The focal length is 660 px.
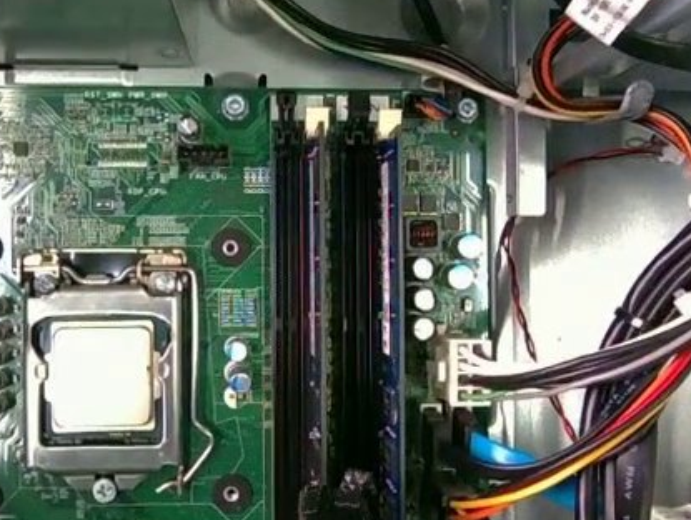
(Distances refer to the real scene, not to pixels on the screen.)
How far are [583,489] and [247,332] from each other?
10.1 centimetres

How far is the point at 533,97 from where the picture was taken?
0.20 m

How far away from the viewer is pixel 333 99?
0.673 feet

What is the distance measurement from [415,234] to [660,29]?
8.4cm

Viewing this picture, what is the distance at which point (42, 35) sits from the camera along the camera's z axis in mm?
177

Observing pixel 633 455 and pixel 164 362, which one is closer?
pixel 633 455

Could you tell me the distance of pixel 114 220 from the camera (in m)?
0.20

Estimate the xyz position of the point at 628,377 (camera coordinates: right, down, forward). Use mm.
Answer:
(68, 28, 164)

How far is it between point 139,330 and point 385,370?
73 millimetres

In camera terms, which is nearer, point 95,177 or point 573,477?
point 573,477

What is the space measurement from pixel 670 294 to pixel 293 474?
0.11 m

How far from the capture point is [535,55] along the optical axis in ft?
0.61

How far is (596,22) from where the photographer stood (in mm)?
151

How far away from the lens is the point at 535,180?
0.22 m

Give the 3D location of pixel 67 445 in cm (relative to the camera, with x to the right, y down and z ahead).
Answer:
(-8.2, 5.5, 18.8)

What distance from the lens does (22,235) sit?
192 mm

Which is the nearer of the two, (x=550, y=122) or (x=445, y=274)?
(x=445, y=274)
